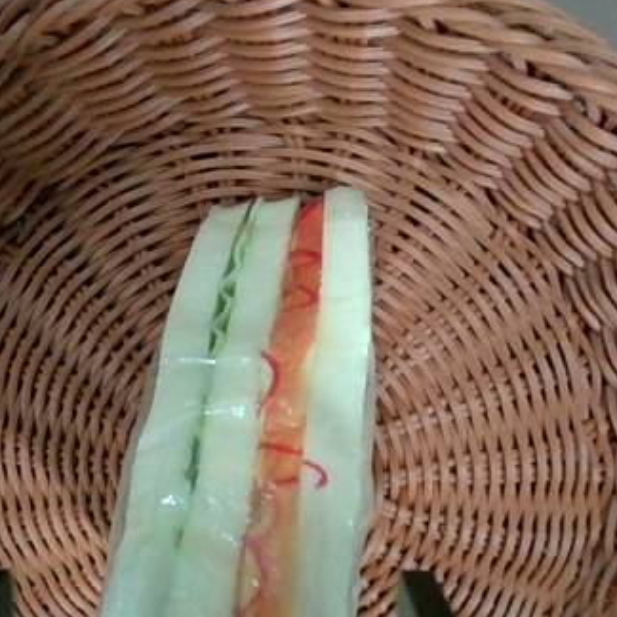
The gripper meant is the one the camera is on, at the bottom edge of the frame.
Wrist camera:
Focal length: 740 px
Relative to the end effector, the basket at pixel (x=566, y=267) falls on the right.
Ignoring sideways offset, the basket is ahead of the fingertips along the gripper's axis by 64mm.
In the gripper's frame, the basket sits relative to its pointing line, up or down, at 68mm up.
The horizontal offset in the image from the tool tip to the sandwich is 9mm right.
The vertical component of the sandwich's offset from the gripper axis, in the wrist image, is 26mm up.
